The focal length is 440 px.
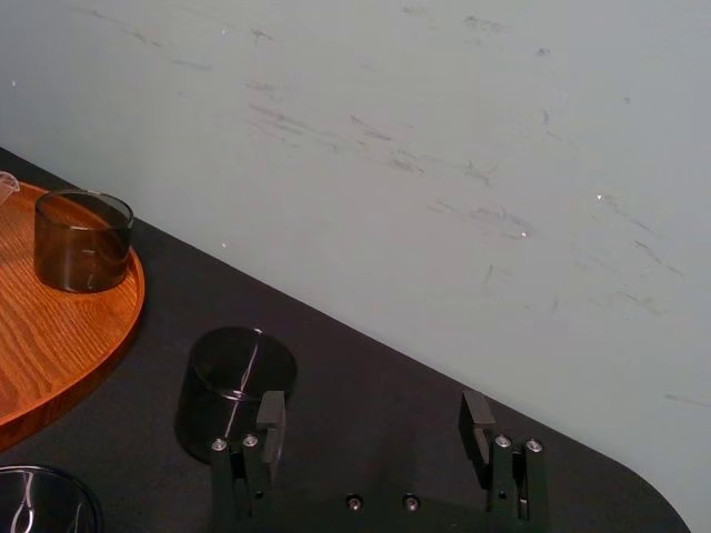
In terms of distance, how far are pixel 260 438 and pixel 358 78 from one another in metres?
0.316

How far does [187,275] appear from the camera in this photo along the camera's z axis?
0.422 meters

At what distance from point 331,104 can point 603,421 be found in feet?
1.266

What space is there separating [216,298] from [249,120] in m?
0.171

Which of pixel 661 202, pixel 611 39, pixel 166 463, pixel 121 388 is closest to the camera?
pixel 166 463

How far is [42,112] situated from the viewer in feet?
1.595

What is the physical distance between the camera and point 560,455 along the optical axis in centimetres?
38.6

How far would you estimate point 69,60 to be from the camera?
1.481 feet

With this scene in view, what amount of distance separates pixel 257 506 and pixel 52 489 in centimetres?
9.6

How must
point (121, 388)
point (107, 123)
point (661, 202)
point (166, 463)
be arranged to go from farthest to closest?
point (107, 123) > point (661, 202) > point (121, 388) > point (166, 463)

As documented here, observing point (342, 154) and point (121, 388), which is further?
point (342, 154)

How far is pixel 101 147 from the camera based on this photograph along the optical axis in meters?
0.477

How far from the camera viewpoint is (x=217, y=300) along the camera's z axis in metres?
0.404

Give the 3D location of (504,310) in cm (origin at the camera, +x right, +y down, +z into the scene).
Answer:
(13.5, 3.4, 40.2)

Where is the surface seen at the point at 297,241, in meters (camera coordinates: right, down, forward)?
(-0.061, -0.032, 0.443)

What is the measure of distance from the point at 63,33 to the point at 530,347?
0.559m

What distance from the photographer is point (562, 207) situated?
35.7cm

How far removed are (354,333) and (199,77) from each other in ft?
0.951

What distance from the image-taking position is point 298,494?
265mm

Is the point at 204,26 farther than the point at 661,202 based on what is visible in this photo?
Yes

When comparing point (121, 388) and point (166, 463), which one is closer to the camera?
point (166, 463)

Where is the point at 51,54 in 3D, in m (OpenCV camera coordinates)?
(-0.322, -0.230, 0.456)

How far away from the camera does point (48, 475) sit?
17.0 cm
